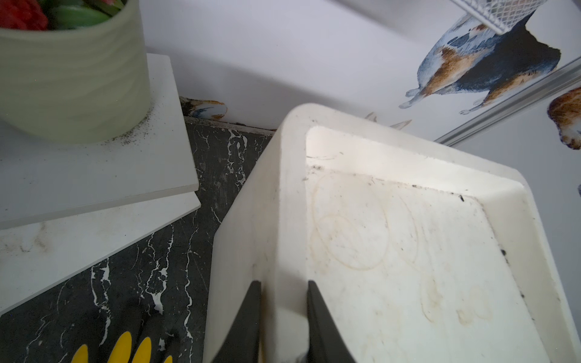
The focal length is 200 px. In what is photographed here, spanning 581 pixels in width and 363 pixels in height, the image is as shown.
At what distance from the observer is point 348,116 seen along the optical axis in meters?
0.12

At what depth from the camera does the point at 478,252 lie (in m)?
0.17

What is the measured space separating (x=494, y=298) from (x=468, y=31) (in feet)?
1.17

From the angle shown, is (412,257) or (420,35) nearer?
(412,257)

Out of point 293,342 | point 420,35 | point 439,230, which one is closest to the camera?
point 293,342

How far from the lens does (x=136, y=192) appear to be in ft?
0.52

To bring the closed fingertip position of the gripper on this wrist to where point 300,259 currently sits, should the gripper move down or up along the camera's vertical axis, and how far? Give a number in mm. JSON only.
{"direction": "up", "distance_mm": 20}

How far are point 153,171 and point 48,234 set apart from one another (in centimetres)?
18.7

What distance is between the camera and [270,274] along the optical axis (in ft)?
0.26

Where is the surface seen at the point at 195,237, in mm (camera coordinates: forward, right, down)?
(301, -133, 81)

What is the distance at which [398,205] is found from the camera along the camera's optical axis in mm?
157

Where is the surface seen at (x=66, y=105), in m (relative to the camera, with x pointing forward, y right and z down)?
(0.117, -0.127, -0.040)

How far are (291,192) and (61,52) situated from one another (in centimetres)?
12.4

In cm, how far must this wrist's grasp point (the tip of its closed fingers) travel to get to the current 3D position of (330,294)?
3.3

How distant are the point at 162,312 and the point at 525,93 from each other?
2.619 feet

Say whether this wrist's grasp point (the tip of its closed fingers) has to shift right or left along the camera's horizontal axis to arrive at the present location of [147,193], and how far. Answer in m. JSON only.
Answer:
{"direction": "left", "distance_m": 0.112}

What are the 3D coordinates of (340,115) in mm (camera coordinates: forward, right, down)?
(116, 32, -34)

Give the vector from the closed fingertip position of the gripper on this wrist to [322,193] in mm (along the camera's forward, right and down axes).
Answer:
(41, 25, -41)

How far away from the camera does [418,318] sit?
0.13 metres

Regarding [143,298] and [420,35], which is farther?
[420,35]

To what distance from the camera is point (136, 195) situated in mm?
160

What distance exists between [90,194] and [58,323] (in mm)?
185

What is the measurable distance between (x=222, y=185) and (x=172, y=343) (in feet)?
0.67

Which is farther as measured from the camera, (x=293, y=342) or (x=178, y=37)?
(x=178, y=37)

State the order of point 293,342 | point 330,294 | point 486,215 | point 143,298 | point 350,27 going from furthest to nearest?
1. point 350,27
2. point 143,298
3. point 486,215
4. point 330,294
5. point 293,342

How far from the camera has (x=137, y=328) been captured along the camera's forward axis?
229 millimetres

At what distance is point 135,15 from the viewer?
0.393 ft
